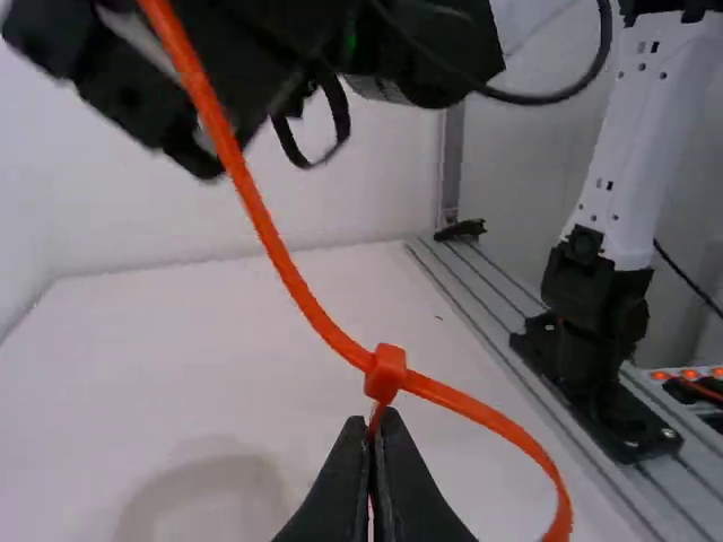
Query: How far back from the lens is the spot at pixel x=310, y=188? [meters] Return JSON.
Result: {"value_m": 0.868}
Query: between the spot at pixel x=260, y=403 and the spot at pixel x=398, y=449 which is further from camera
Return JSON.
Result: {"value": "spot at pixel x=260, y=403"}
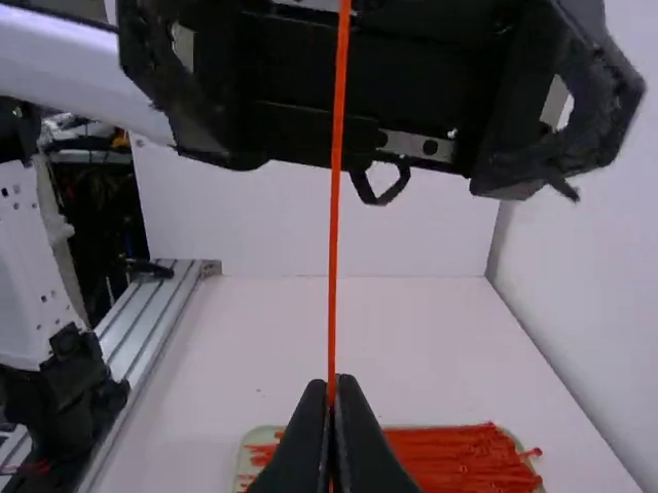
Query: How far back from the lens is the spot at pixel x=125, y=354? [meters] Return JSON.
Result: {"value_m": 0.625}
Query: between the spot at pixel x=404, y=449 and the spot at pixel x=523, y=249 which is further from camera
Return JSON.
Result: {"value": "spot at pixel x=523, y=249"}
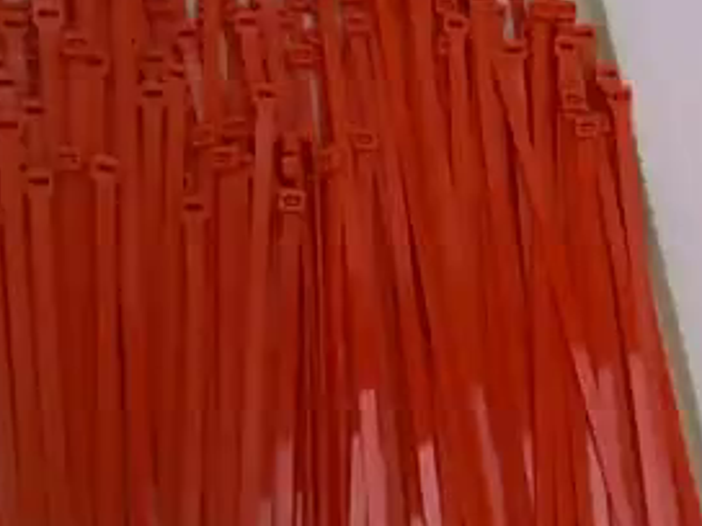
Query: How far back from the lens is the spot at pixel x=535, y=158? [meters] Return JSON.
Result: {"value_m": 0.369}
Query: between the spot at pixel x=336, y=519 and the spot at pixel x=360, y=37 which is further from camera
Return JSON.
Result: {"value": "spot at pixel x=360, y=37"}
